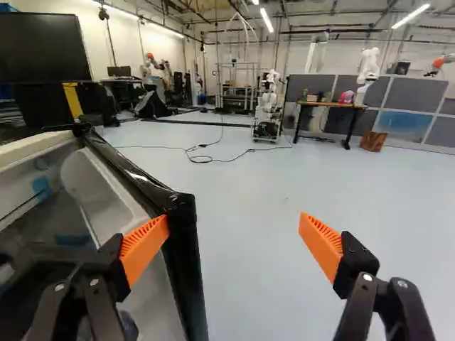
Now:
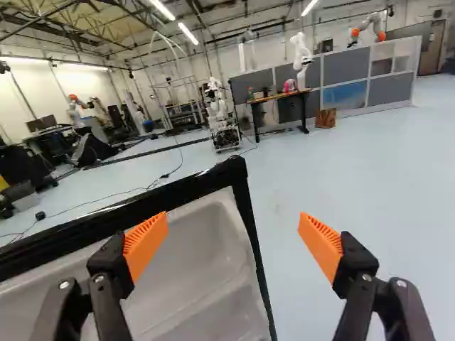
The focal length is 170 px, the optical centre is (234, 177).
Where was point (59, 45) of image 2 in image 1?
[150, 5]
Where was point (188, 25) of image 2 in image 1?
[269, 11]
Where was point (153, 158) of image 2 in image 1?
[198, 129]
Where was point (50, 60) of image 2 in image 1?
[141, 17]
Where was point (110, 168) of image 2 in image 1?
[162, 125]
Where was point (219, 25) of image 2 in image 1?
[300, 17]
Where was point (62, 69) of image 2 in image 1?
[147, 27]
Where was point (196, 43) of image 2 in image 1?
[271, 31]
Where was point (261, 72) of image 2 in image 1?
[322, 76]
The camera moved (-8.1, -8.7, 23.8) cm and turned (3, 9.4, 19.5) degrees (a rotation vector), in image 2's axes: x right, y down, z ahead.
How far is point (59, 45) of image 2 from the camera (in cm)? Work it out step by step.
Match in image 1: (150, 5)
Lens distortion: too large to triangulate
Depth ≈ 529.0 cm
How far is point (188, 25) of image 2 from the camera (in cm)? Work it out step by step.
Match in image 1: (269, 11)
Lens distortion: too large to triangulate
Depth ≈ 645.4 cm
